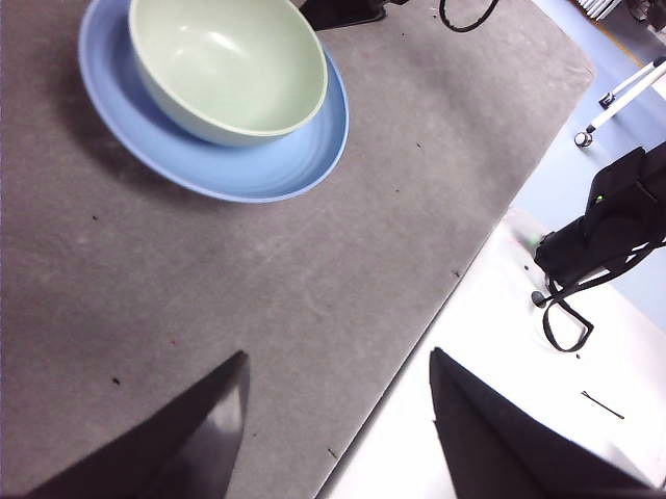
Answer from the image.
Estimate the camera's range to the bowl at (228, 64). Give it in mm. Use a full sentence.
In camera coordinates, the bowl at (228, 64) has a depth of 452 millimeters.

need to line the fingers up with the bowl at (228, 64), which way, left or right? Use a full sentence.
With respect to the fingers, the bowl at (228, 64) is located on the left.

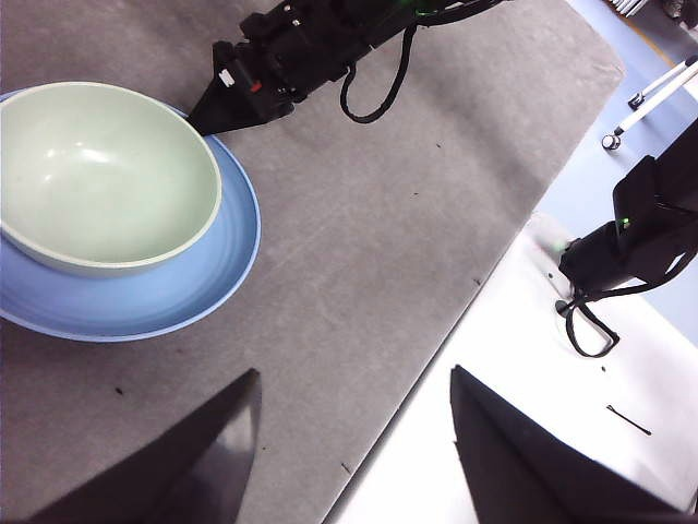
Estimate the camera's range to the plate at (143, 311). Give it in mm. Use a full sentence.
In camera coordinates, the plate at (143, 311) has a depth of 306 millimeters.

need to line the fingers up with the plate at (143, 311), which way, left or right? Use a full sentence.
With respect to the fingers, the plate at (143, 311) is located on the left.

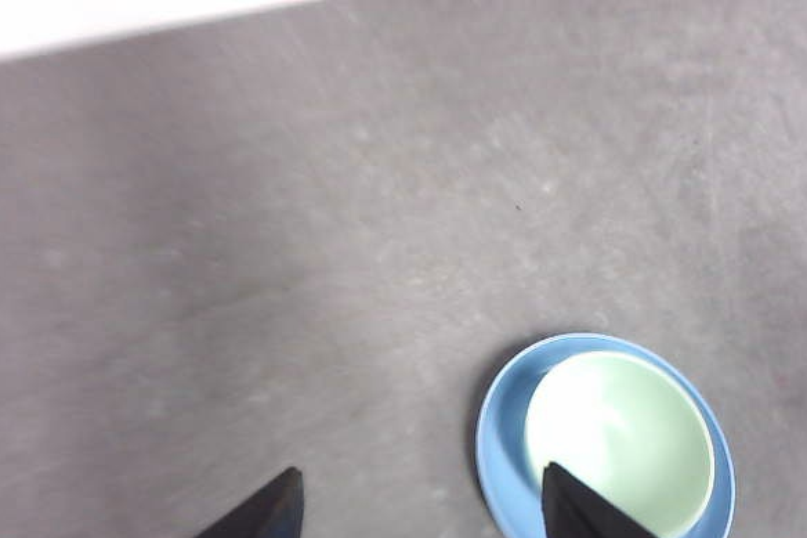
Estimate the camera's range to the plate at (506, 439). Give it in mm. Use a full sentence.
In camera coordinates, the plate has a depth of 472 millimeters.

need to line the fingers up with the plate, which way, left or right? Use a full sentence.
With respect to the fingers, the plate is located on the right.

